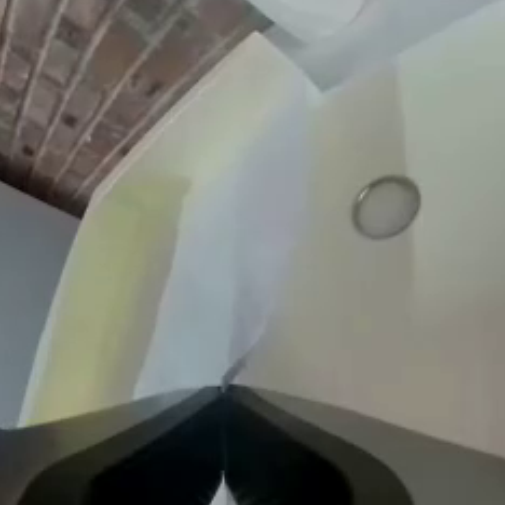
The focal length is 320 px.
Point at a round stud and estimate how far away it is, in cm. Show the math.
Location: (385, 208)
Opposite edges: (360, 233), (410, 182)
Apparent size = √((410 - 360)² + (233 - 182)²) = 71 px
Physical size ≈ 2.9 cm
Depth = focal length · physical size / apparent size = 320 · 2.9 / 71 = 13.1 cm
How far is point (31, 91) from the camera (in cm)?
46.0
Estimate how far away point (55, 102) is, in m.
0.48
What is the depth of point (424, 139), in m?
0.12
